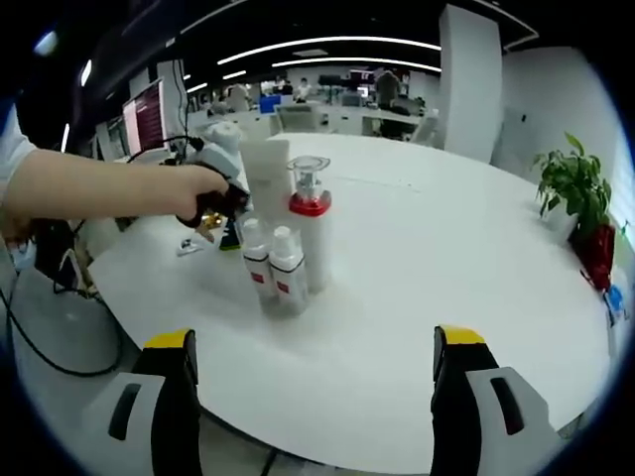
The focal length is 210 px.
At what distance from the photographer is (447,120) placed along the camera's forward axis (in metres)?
1.90

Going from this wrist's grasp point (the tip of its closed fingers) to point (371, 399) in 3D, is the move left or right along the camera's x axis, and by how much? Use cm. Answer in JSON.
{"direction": "right", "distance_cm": 4.8}

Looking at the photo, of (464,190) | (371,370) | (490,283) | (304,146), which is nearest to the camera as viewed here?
(371,370)

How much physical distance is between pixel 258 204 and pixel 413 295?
0.23m

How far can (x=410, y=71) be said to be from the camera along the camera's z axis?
401.9 centimetres

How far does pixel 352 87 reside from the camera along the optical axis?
410.7 cm

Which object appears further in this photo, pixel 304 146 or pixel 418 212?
pixel 304 146

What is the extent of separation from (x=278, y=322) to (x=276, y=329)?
0.034 feet

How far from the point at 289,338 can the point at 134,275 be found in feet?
1.11

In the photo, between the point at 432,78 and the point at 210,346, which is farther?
the point at 432,78

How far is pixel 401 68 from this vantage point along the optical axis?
4053 millimetres

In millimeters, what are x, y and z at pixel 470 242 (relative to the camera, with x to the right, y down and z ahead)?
(315, 7, 337)

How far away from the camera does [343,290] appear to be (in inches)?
10.97

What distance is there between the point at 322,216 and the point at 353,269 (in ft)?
0.42

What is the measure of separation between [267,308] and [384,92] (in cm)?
410.0

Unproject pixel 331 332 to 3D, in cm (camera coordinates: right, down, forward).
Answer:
(2.1, 11.0, 23.0)

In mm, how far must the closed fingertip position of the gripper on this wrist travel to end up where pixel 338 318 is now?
126

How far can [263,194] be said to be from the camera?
0.737 ft

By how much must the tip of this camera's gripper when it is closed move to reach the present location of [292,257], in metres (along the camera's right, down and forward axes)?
(-0.032, -0.038, 0.070)

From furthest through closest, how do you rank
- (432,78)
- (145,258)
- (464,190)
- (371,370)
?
(432,78), (464,190), (145,258), (371,370)

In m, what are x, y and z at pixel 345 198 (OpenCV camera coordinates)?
(0.073, -0.093, 0.472)

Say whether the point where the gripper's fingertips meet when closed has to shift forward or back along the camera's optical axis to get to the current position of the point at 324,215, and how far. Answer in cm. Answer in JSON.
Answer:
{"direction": "forward", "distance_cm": 8.3}

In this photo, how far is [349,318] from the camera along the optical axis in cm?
24.4

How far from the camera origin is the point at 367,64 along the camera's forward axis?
4.04 meters

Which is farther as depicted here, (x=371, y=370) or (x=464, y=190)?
(x=464, y=190)

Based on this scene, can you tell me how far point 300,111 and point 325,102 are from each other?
4.12 metres

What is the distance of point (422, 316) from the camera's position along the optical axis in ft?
0.77
